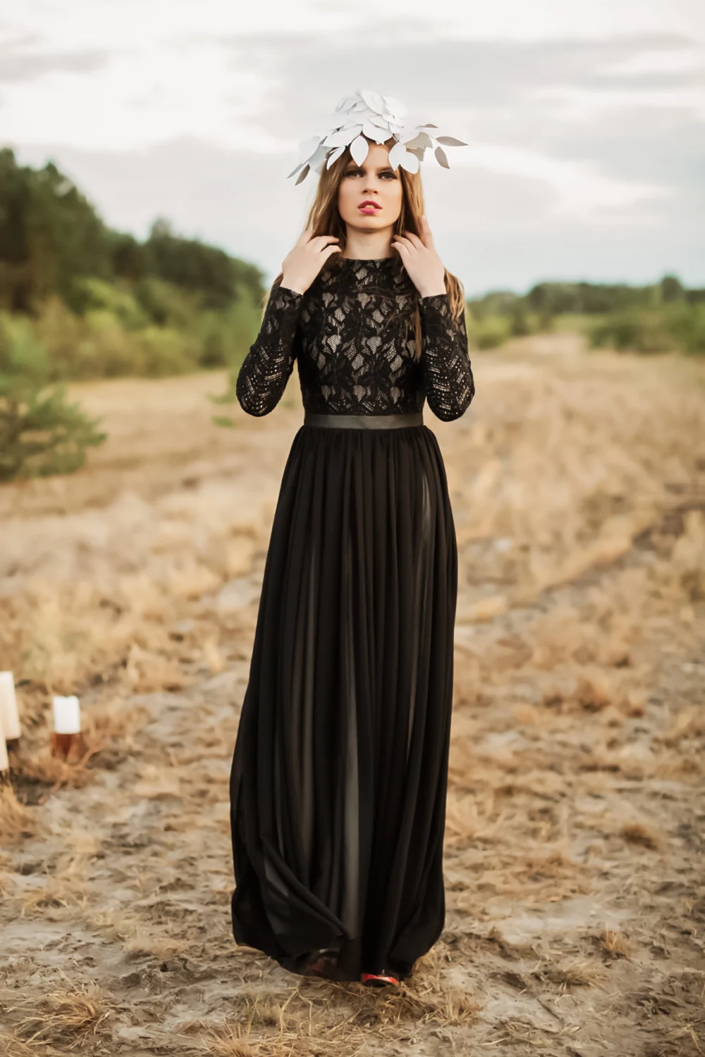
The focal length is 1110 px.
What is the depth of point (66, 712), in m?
4.359
